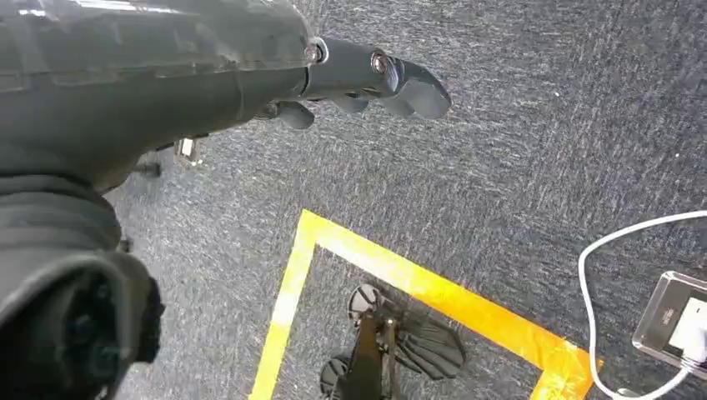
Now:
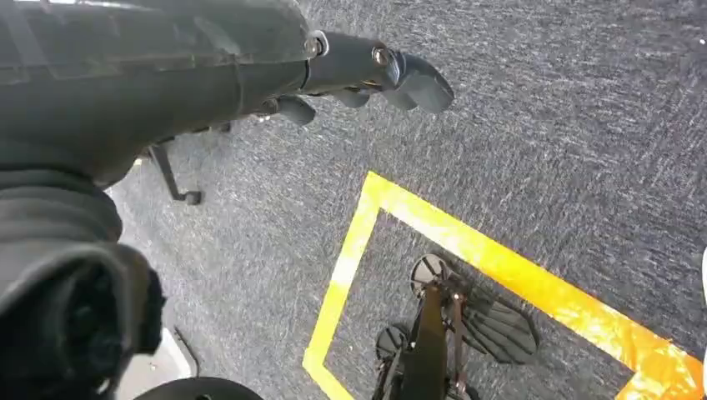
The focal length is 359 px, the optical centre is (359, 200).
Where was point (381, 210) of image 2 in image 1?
[317, 246]
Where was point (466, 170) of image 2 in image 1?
[391, 203]
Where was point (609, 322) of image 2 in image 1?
[519, 329]
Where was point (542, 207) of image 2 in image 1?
[457, 233]
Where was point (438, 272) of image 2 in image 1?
[372, 301]
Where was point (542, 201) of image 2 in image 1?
[456, 227]
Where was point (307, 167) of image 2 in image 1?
[242, 208]
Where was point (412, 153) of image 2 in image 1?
[342, 191]
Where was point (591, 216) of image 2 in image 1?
[496, 237]
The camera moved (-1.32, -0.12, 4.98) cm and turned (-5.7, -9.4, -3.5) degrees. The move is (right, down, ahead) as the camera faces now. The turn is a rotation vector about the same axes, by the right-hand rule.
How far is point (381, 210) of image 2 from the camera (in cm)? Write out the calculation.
Same point in image 1: (317, 246)
Lens distortion: small
Corrected for the turn = (317, 246) rotated by (5.7, 9.4, 3.5) degrees = (375, 209)
Disparity in x = 375 - 381 = -6 px, too small to triangulate
Estimated depth ≈ 75.9 cm
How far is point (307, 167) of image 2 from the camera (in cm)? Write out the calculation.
Same point in image 1: (242, 208)
Lens distortion: small
Corrected for the turn = (242, 208) rotated by (5.7, 9.4, 3.5) degrees = (305, 167)
Disparity in x = 305 - 307 = -2 px, too small to triangulate
Estimated depth ≈ 87.2 cm
